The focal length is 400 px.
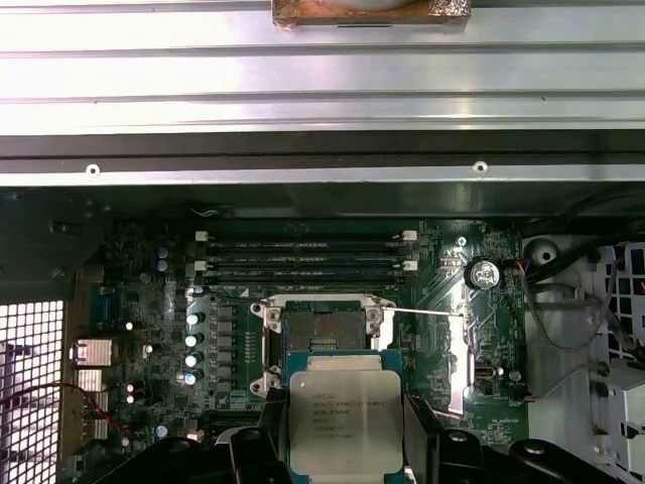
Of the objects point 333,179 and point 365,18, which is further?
point 365,18

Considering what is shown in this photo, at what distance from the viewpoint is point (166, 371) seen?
282 mm

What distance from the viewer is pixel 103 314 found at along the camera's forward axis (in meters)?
0.280

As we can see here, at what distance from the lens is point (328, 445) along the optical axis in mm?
148

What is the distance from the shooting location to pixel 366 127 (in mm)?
312

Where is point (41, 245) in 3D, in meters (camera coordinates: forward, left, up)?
(0.200, 0.143, 0.001)

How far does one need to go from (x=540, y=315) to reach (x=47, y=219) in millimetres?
322

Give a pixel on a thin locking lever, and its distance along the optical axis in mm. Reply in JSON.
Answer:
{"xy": [429, 313], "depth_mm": 281}

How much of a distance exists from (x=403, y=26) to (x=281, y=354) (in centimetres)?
27.2

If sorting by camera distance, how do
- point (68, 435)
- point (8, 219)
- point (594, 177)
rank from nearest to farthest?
1. point (594, 177)
2. point (8, 219)
3. point (68, 435)

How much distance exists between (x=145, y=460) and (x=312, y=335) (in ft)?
0.618

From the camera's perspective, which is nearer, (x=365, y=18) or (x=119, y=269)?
(x=119, y=269)

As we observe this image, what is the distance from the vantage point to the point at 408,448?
135 mm

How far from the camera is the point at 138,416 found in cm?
27.7

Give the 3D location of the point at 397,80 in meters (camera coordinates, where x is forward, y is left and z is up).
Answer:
(0.315, -0.059, 0.132)

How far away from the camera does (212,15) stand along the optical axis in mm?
321

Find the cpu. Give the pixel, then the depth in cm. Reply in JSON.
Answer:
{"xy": [346, 419], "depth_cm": 14.7}

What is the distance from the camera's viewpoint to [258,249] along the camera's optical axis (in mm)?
286

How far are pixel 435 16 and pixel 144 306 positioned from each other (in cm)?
31.5
